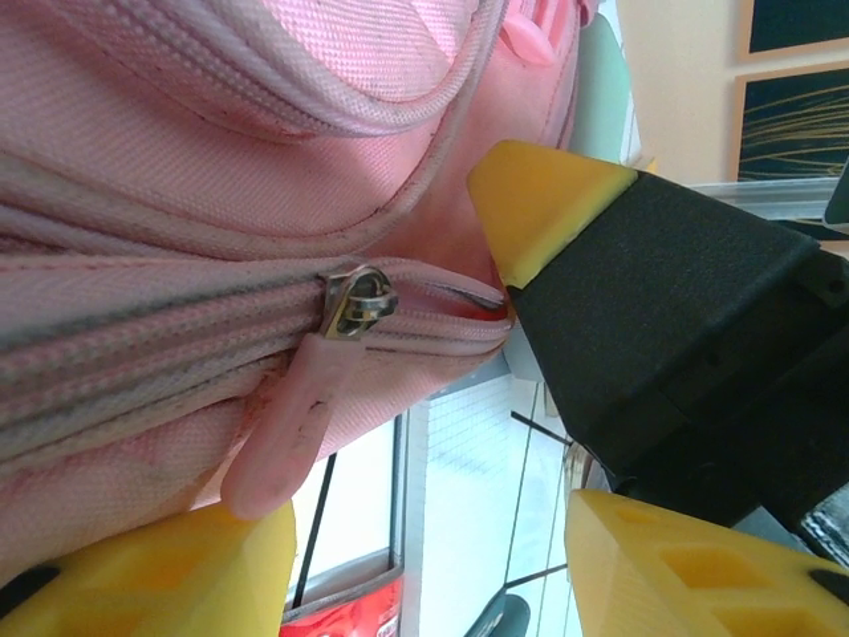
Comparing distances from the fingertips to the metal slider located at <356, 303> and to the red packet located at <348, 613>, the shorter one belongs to the metal slider.
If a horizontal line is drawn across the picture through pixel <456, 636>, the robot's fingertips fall above it.
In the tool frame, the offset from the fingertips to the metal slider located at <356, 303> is 0.012 m left, 0.037 m up and 0.008 m forward.
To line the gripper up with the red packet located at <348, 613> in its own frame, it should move 0.025 m left and 0.083 m down.
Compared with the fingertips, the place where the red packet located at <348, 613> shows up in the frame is lower.
